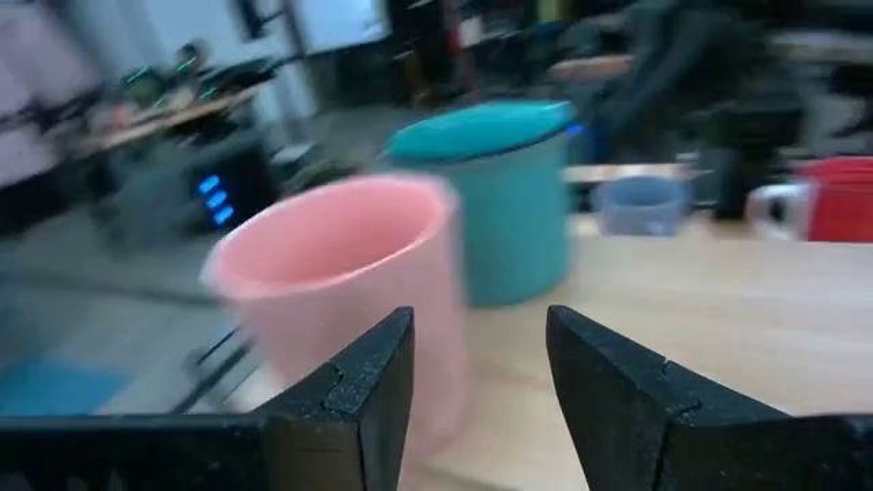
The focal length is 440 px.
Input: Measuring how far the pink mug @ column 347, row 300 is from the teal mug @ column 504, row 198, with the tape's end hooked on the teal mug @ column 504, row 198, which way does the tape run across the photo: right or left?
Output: left
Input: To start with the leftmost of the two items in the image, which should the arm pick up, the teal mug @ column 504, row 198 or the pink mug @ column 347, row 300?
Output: the pink mug
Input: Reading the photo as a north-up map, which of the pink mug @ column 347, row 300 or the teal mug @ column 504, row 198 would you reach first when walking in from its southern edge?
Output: the pink mug
